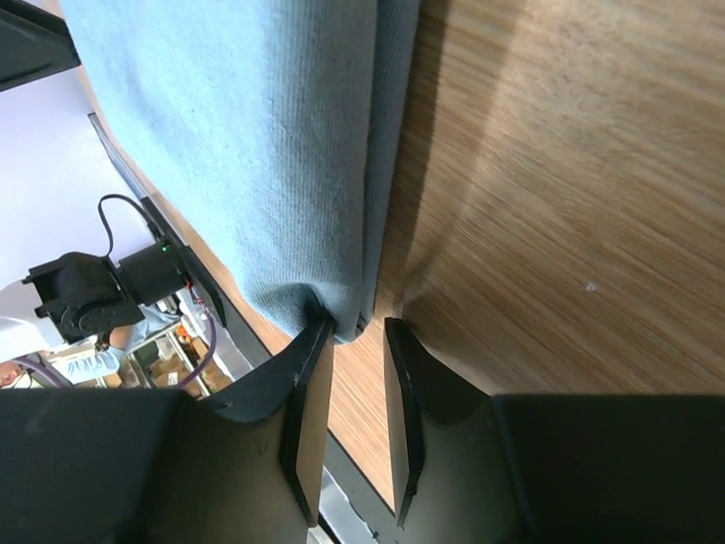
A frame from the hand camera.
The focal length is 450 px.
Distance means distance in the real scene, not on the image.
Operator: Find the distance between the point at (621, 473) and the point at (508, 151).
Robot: Around 0.060 metres, point to point.
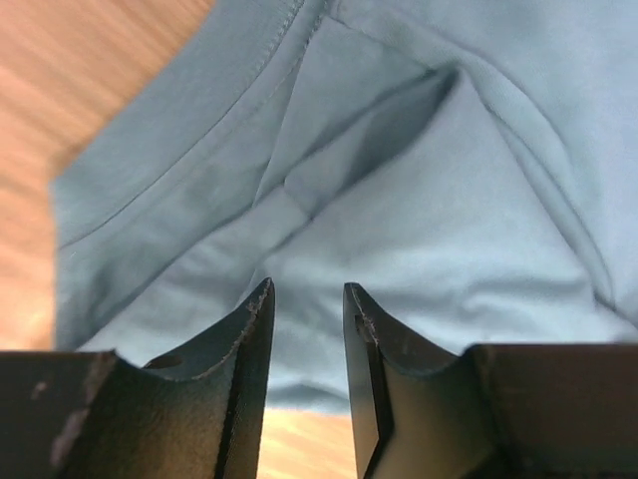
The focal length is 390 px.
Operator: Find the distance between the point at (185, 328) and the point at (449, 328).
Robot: Around 0.126 metres, point to point.
